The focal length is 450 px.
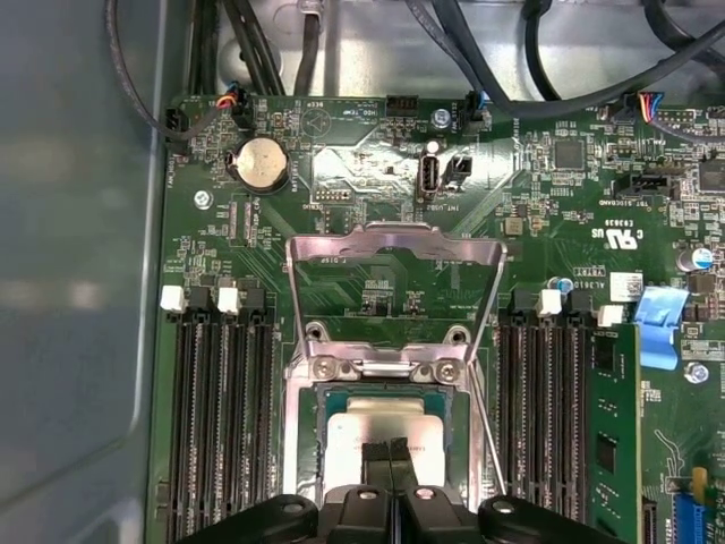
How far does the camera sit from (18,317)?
0.109 m

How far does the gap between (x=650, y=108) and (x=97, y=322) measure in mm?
205

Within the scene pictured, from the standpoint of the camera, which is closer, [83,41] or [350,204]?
[83,41]

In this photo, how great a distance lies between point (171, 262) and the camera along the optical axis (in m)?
0.178

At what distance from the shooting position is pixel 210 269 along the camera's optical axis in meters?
0.178

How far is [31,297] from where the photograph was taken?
0.113 metres

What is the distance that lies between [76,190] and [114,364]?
0.060 m

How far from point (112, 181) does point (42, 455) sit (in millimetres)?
84

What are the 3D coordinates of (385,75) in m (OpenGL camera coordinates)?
(0.011, 0.089, -0.197)

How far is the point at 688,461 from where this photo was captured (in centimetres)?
17.0

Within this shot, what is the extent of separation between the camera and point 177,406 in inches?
6.72

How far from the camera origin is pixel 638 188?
17.2 centimetres

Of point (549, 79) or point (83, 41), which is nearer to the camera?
point (83, 41)

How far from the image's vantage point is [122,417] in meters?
0.158

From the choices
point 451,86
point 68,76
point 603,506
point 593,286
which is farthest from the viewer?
point 451,86

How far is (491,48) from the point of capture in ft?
0.651

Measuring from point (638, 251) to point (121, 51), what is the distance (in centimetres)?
20.4

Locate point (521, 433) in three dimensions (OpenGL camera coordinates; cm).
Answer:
(6.1, -5.9, -16.9)

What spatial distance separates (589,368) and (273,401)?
120 mm

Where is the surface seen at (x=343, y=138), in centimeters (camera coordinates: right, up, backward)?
(-0.7, 5.6, -18.1)

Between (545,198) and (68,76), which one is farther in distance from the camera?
(545,198)

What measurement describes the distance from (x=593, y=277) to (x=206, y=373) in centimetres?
15.5

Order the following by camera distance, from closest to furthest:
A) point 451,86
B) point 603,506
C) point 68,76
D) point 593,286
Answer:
point 68,76
point 603,506
point 593,286
point 451,86
